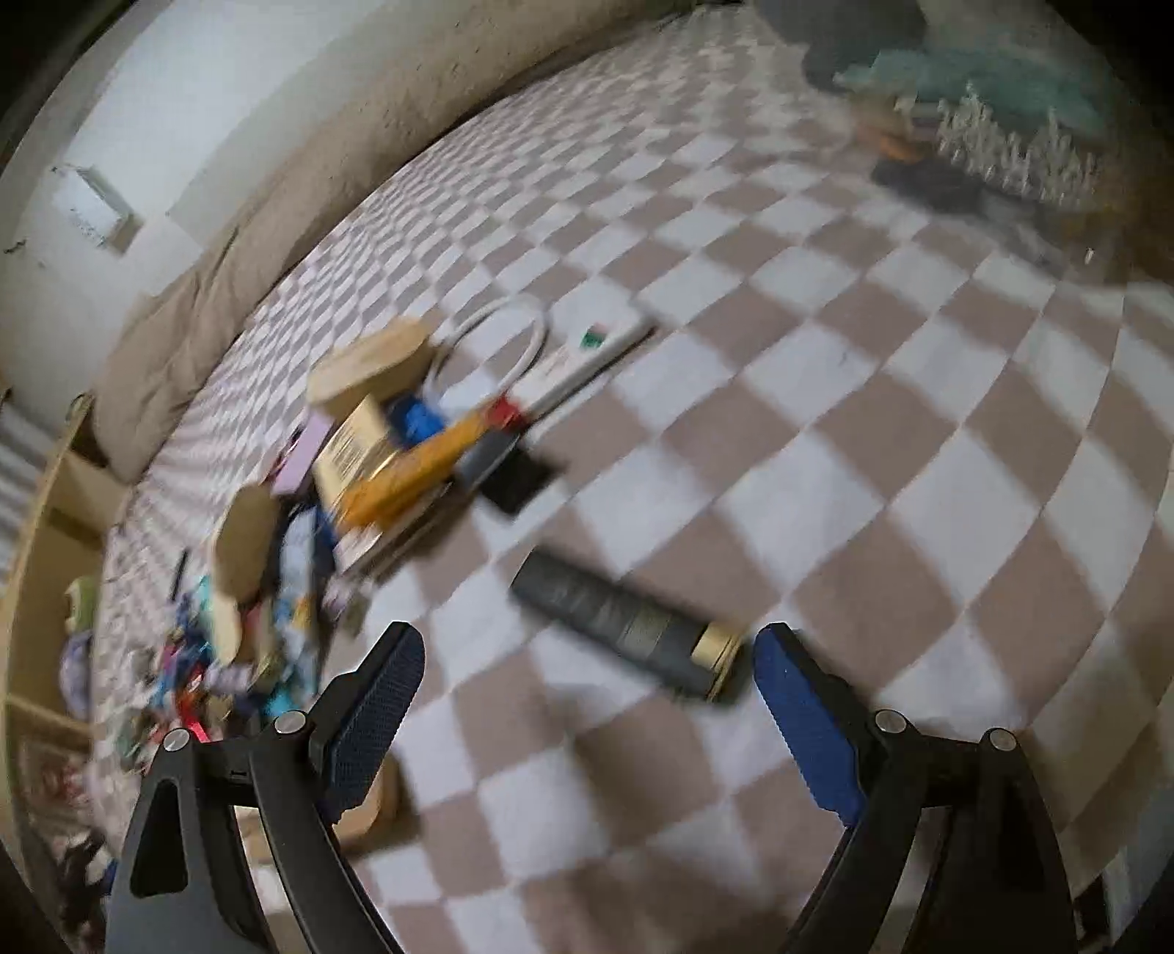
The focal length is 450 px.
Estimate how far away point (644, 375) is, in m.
0.180
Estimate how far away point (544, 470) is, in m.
0.178
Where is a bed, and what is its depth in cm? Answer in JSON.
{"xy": [916, 456], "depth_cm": 11.2}
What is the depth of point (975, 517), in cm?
9.4
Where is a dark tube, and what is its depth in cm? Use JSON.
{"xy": [624, 624], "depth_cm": 12.4}
